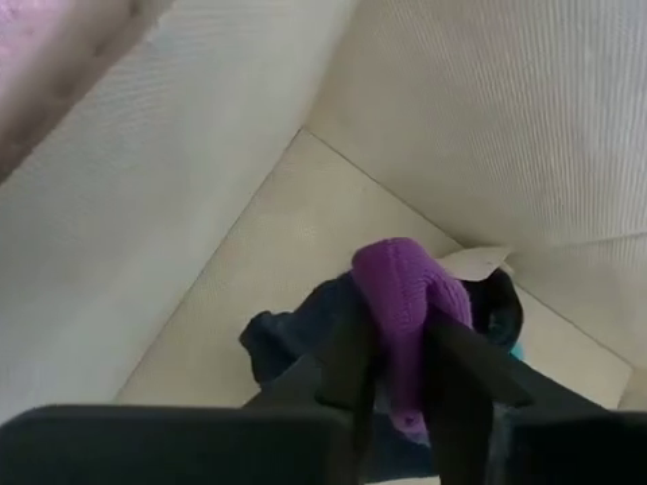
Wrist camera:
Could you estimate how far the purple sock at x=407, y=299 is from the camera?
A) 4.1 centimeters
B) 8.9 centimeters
B) 8.9 centimeters

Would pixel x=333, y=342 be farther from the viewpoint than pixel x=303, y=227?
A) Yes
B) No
B) No

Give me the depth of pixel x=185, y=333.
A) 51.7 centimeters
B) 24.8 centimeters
B) 24.8 centimeters

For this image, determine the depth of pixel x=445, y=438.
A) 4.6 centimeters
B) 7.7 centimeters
B) 7.7 centimeters

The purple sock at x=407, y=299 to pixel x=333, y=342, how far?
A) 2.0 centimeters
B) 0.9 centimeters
A) 2.0 centimeters

